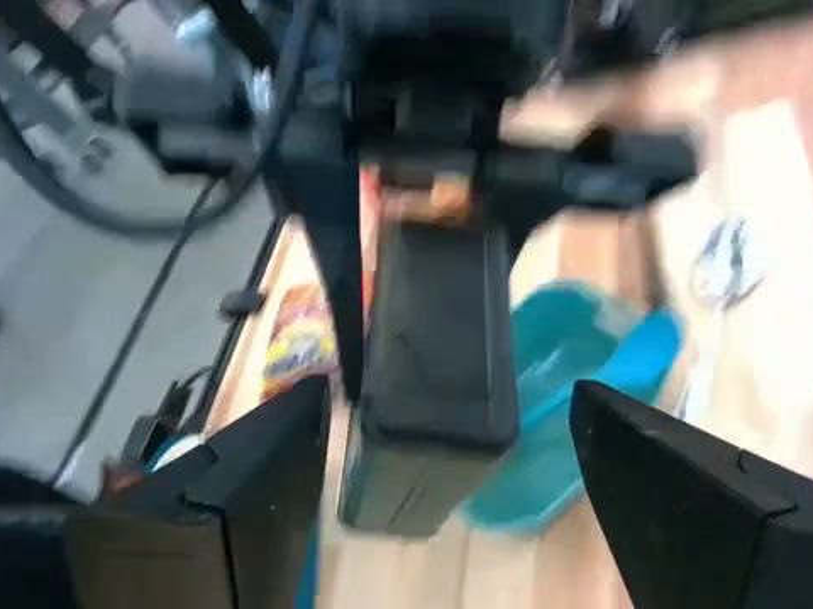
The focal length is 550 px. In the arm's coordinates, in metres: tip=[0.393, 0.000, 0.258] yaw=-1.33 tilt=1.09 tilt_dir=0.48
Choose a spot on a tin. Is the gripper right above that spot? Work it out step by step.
Tin: at (436, 339)
Spot straight below the gripper: (454, 399)
Gap right in the picture ~ -0.001 m
Gap up in the picture ~ 0.011 m
Picture right, in the arm's axes = (cos(yaw), sin(yaw)) = (cos(-1.33), sin(-1.33)) = (0.238, -0.971)
Picture up, in the arm's axes = (-sin(yaw), cos(yaw)) = (0.971, 0.238)
Move = gap right * picture right + gap up * picture up = -0.001 * (0.238, -0.971) + 0.011 * (0.971, 0.238) = (0.010, 0.004) m
Goal = tip + move = (0.393, 0.000) + (0.010, 0.004) = (0.403, 0.004) m
Length of the move = sqrt(0.010**2 + 0.004**2) = 0.011 m
Lined up (within 0.02 m)? 0.011 < 0.02, so yes
